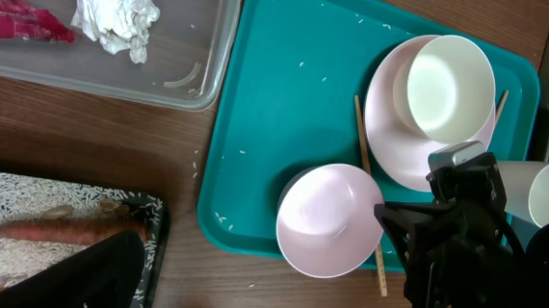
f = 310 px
> left or right of the gripper, the small white cup near (541, 188)?
Right.
> Tell me how to nudge the arm so it's aiming right at the red wrapper near (15, 20). [centimetres] A rough figure will do.
22 centimeters to the left, then 5 centimeters up.
> Could you tell me how far to the left or right the white bowl near (327, 226) is from the fingers (centimetres)? A rough figure will do.
4 centimeters to the right.
> Please report the left/right offset of the teal tray near (319, 33) from the gripper. [centimetres] A rough figure will do.
3 centimeters to the right.
